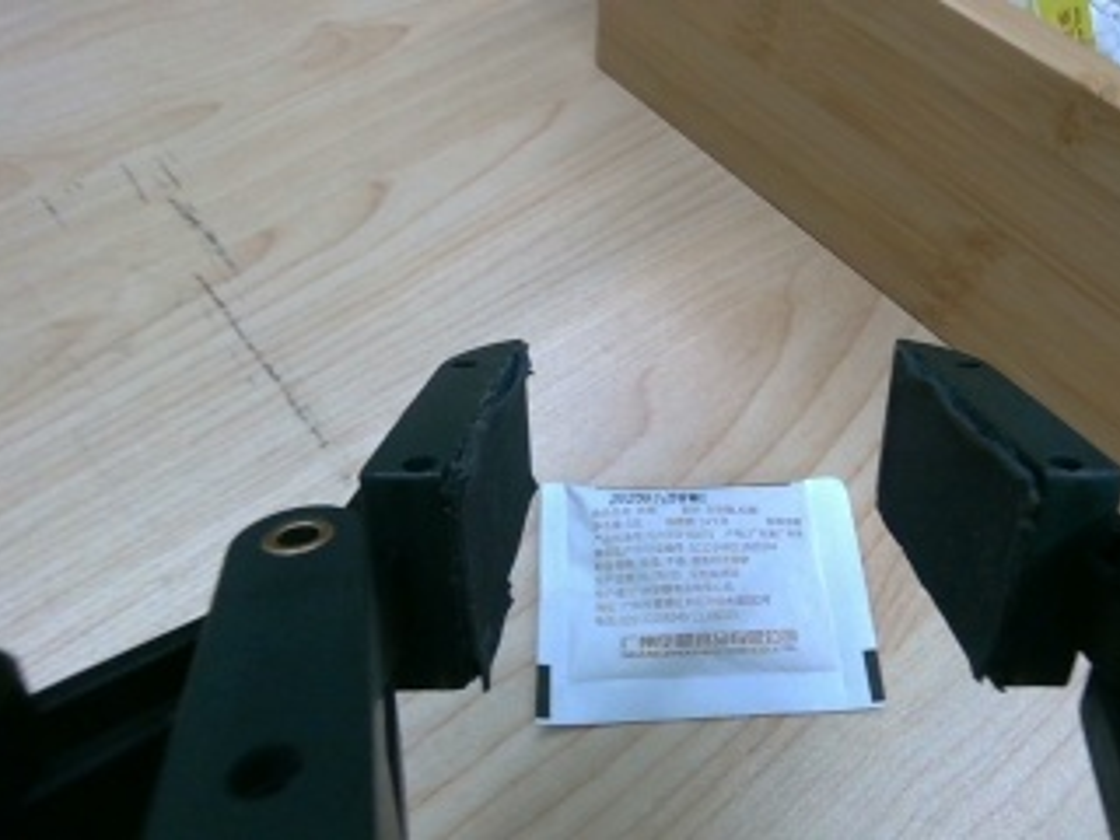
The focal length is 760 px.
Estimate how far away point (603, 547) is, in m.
0.156
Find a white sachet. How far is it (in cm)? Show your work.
Location: (705, 596)
Edges: (541, 604), (867, 596)
Size in the image = √((867 - 541)² + (604 - 596)²) = 326 px
Physical size ≈ 6.7 cm
Depth = focal length × physical size / size in the image = 760 × 6.7 / 326 = 15.6 cm
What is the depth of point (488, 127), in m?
0.229
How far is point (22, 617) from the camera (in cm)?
14.2
